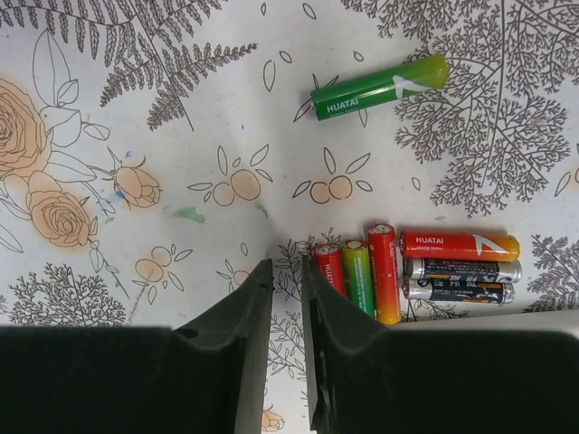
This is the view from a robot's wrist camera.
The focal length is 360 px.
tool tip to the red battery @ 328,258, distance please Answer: 2.0 cm
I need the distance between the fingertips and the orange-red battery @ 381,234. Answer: 4.1 cm
